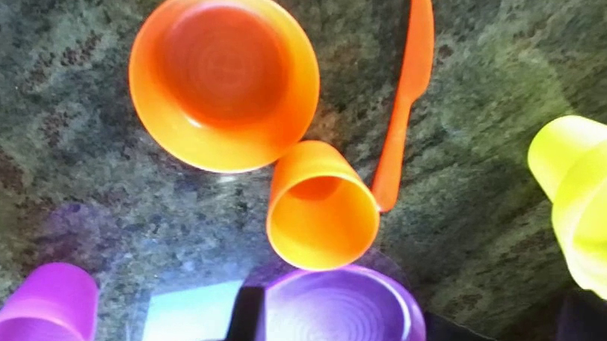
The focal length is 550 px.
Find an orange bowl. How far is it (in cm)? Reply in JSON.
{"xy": [223, 63], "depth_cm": 38.4}
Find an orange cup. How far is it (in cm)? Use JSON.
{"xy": [322, 224], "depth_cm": 41.8}
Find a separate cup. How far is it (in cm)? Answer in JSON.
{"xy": [37, 339], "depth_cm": 45.0}
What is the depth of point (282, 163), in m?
0.407
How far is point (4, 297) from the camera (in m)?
0.474
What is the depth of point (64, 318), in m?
0.396
